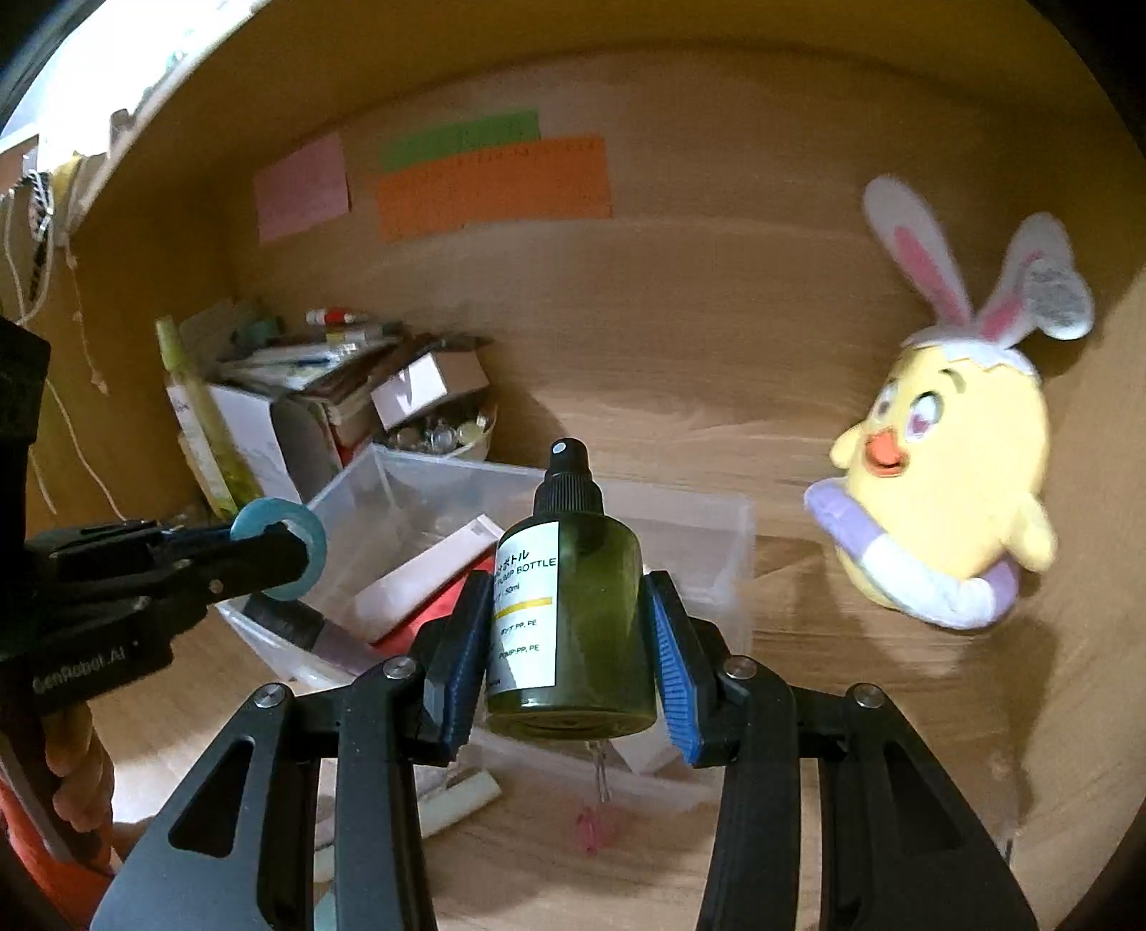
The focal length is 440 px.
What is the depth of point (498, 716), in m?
0.086
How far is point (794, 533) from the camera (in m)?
0.303
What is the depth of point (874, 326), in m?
0.253
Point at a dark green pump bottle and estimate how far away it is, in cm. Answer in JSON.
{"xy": [566, 674], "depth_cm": 8.2}
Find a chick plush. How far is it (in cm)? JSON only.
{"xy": [932, 518], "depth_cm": 16.9}
